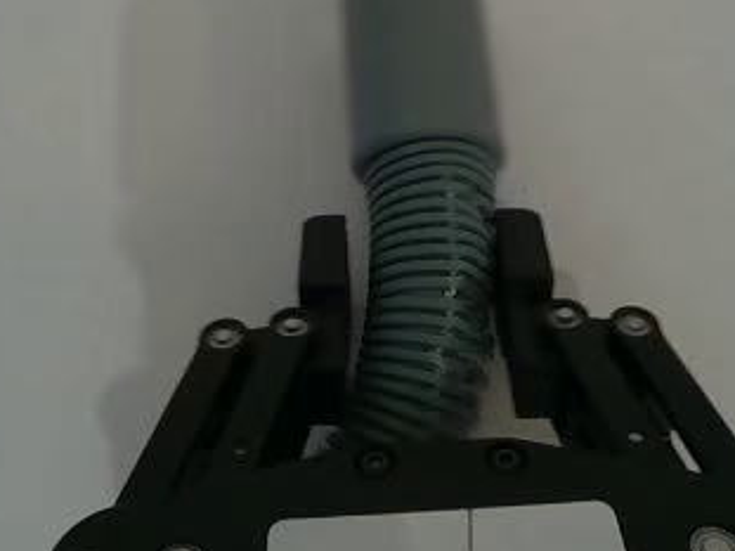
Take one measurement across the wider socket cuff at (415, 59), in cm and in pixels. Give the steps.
Actual span ≈ 2.7 cm
Opposite edges: (346, 65), (490, 53)
Span in pixels = √((490 - 346)² + (65 - 53)²) = 144 px
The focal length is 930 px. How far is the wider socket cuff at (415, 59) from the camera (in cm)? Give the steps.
Depth = focal length × actual span / span in pixels = 930 × 2.7 / 144 = 17.4 cm
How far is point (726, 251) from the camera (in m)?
0.16
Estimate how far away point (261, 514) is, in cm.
11.1
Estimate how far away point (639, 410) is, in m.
0.13
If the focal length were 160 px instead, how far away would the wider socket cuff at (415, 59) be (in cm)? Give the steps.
Depth = focal length × actual span / span in pixels = 160 × 2.7 / 144 = 3.0 cm
